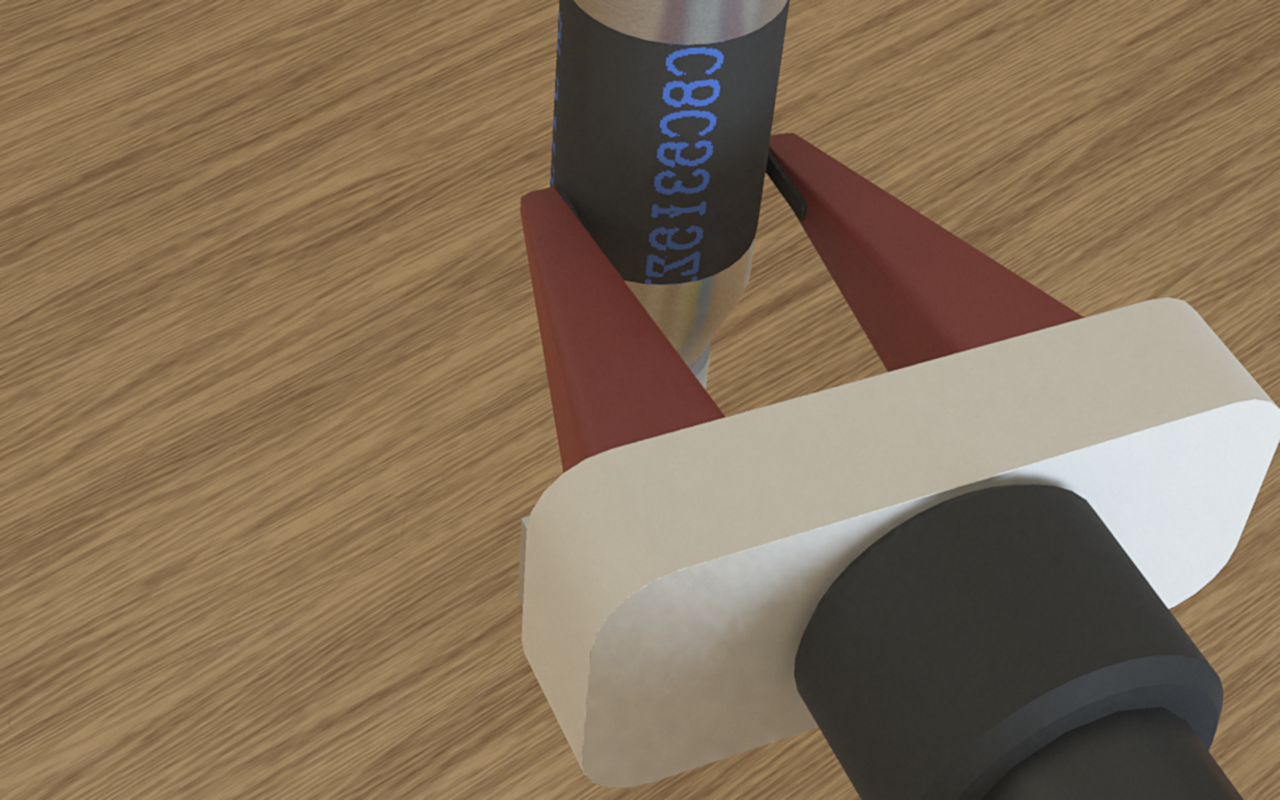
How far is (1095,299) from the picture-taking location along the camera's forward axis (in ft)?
2.946

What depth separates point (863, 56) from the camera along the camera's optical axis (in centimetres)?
100.7

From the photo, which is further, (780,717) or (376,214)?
(376,214)

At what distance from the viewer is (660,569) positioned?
0.329 metres

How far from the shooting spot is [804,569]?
34.3cm

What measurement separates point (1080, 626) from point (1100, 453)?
0.040 meters

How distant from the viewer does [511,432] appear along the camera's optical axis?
84.7 cm

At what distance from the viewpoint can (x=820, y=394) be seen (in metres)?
0.356

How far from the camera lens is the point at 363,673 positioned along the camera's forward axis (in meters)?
0.769

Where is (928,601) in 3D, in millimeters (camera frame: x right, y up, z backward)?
(44, -31, -333)

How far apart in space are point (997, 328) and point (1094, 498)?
0.040 meters

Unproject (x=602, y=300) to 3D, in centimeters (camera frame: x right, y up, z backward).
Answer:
(-0.7, 1.8, -39.6)

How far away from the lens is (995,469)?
1.140ft

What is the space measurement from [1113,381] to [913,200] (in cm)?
58.3

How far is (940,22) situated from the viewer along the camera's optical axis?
3.361 ft

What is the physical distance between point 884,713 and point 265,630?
48.1 cm

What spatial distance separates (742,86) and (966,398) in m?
0.079

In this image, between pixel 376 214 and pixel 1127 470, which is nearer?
pixel 1127 470

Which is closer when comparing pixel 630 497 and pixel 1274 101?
pixel 630 497

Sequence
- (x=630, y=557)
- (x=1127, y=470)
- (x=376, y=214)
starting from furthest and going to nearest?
(x=376, y=214) > (x=1127, y=470) > (x=630, y=557)

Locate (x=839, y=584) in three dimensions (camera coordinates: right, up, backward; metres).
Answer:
(0.031, -0.029, -0.344)

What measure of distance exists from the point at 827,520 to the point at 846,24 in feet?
2.348

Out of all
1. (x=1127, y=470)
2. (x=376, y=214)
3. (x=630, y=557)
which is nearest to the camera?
(x=630, y=557)
